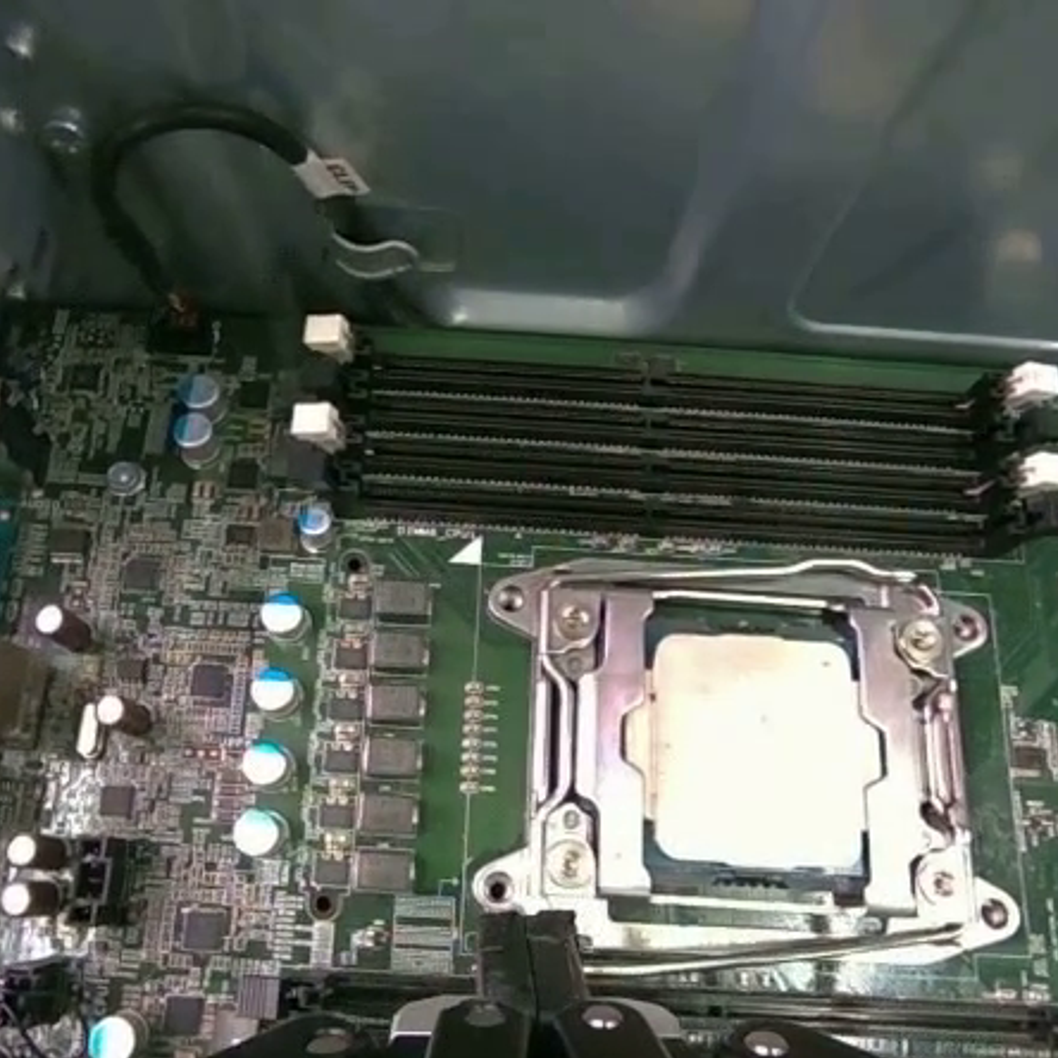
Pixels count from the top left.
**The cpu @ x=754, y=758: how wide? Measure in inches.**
1.9 in

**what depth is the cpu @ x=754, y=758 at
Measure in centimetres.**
18.0 cm

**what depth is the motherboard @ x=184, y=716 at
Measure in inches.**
7.3 in

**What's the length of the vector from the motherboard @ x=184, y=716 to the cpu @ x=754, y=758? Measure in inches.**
4.4 in

